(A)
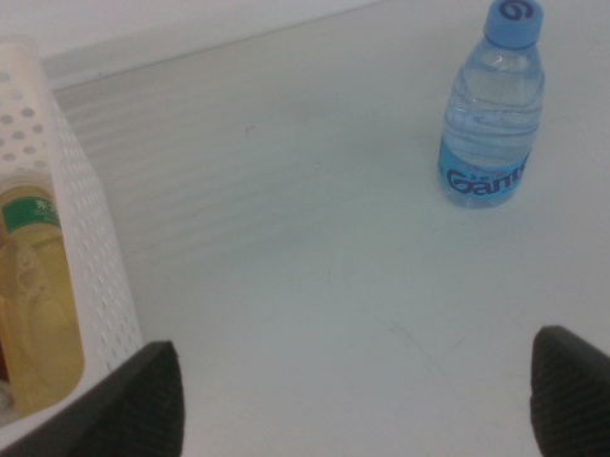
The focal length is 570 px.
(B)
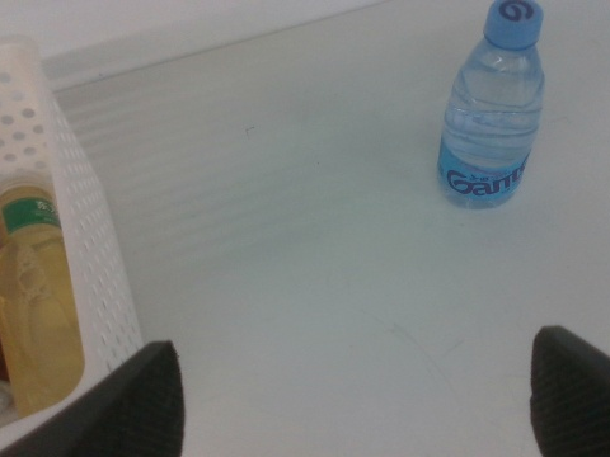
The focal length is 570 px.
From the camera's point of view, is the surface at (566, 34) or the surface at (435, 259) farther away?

The surface at (566, 34)

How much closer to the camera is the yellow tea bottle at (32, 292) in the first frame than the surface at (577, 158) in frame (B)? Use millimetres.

120 mm

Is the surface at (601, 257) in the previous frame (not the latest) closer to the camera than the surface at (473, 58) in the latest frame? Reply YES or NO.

NO

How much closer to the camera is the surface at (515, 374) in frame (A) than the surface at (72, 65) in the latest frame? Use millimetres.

168 mm

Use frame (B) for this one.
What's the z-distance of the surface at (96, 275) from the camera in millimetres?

Roughly 330 mm

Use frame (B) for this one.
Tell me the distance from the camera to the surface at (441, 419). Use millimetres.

Roughly 372 mm

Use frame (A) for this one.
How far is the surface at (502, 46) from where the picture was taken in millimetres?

Roughly 331 mm

